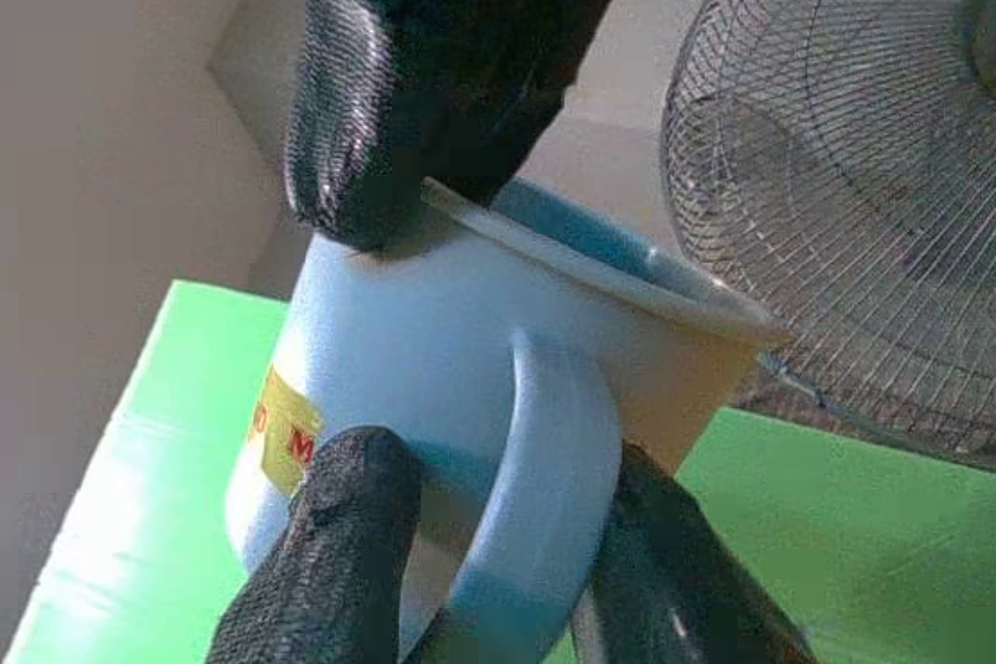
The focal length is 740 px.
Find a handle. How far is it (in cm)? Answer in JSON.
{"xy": [525, 567], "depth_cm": 7.6}
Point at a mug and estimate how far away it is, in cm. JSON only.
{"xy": [518, 335], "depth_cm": 9.5}
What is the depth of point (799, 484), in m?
0.298
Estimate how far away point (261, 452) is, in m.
0.138
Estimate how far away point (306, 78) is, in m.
0.090
